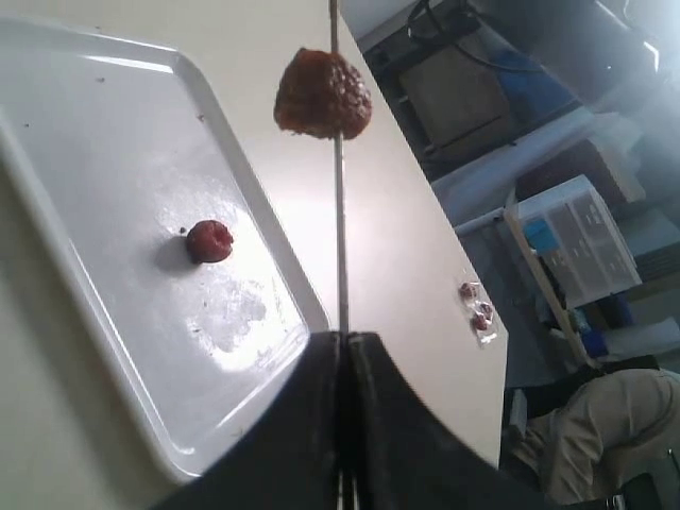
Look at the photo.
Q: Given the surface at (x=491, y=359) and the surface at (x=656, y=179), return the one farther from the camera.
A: The surface at (x=656, y=179) is further away.
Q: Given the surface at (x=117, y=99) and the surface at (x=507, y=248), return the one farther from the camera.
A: The surface at (x=507, y=248) is further away.
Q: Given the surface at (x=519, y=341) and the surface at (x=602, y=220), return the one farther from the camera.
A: The surface at (x=519, y=341) is further away.
